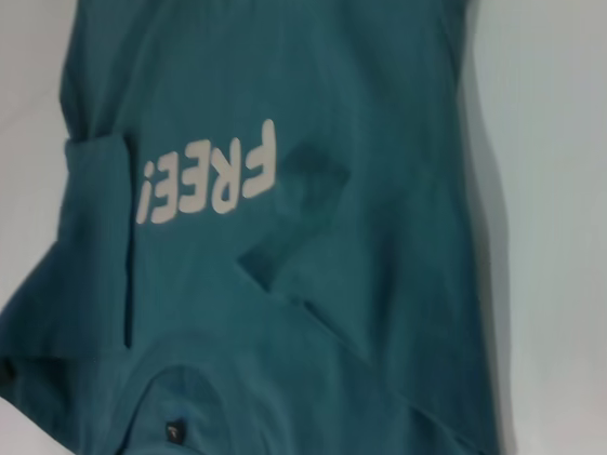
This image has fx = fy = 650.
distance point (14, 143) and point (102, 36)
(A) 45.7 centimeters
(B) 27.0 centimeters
(B)
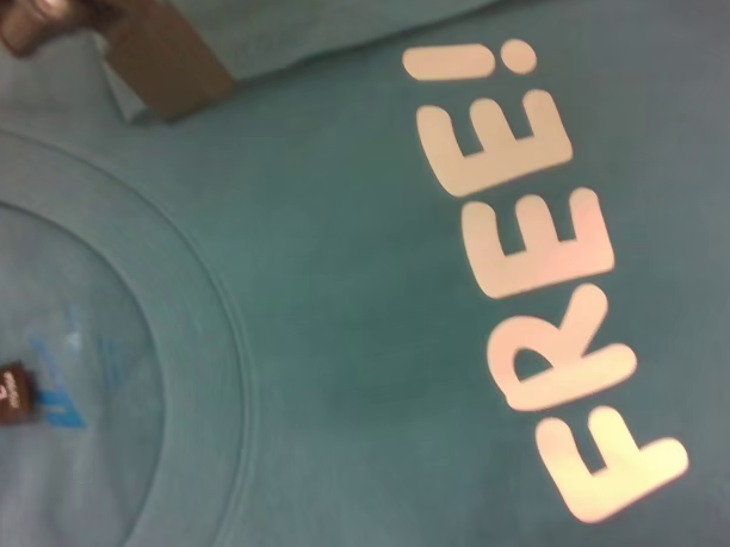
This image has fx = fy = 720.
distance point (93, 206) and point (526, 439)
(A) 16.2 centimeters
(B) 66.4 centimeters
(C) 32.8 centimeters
(A)
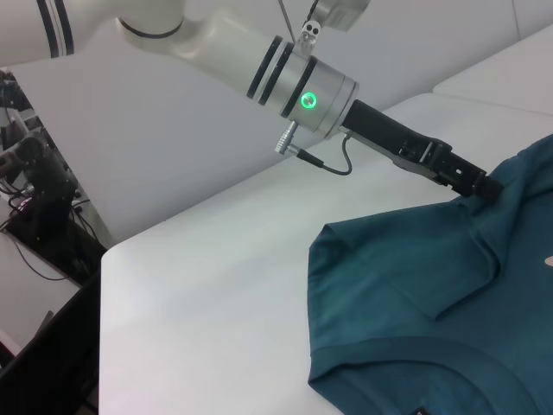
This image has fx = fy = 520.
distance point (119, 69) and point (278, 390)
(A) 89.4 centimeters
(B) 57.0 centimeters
(B)
